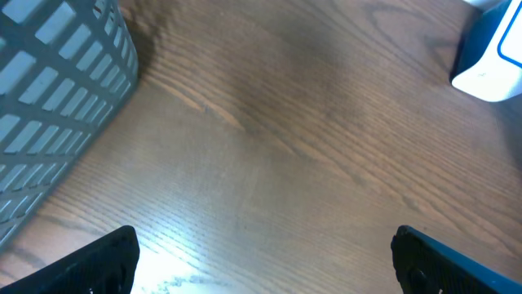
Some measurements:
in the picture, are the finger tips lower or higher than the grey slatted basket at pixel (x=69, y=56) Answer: The finger tips are lower in the picture.
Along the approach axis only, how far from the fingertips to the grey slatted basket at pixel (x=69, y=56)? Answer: Around 11.1 cm to go.
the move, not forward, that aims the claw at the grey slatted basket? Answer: I'd say 12.7 cm to the left and 5.0 cm up.
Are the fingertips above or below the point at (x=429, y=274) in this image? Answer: The fingertips appear above the point at (x=429, y=274) in the image.
